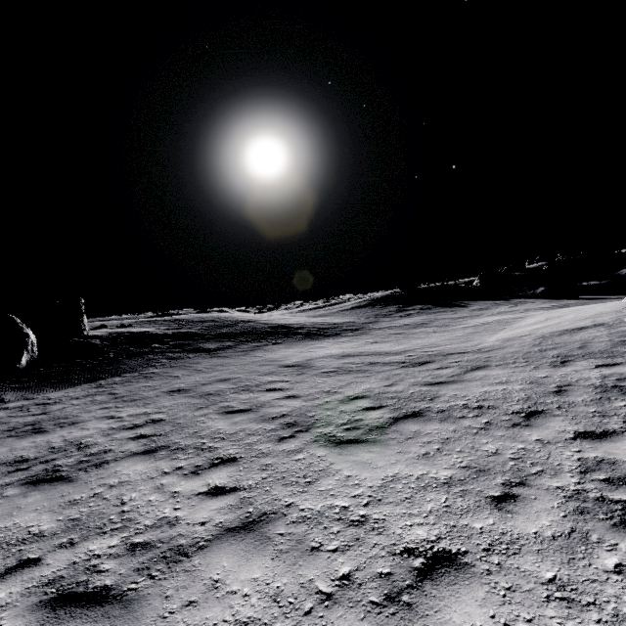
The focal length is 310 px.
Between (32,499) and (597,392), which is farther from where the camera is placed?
(597,392)

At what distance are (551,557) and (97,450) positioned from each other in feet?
28.1

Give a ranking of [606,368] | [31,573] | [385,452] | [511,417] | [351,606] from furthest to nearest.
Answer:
[606,368]
[511,417]
[385,452]
[31,573]
[351,606]

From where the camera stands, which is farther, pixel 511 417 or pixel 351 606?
pixel 511 417

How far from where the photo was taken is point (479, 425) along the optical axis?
227 inches

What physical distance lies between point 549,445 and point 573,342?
711cm

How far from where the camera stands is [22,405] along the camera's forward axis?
1252cm

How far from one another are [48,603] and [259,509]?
225 centimetres

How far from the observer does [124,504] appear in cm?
488

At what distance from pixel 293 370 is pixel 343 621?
422 inches

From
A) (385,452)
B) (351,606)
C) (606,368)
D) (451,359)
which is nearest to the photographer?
(351,606)

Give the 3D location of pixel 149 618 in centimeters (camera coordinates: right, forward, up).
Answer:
(-148, 283, -276)

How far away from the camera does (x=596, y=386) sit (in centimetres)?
648

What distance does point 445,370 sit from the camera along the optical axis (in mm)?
10266

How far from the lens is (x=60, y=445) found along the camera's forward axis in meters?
7.91

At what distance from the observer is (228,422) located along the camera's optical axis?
26.7ft

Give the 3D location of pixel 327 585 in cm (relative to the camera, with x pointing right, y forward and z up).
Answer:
(13, 291, -253)

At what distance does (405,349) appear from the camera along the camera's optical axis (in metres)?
14.7

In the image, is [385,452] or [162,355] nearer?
[385,452]

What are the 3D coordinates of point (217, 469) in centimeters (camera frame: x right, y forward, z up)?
(-171, 562, -282)

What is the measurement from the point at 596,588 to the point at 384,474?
97.3 inches

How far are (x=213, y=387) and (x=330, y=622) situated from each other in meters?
10.0

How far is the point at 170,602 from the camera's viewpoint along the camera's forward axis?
2.98 meters
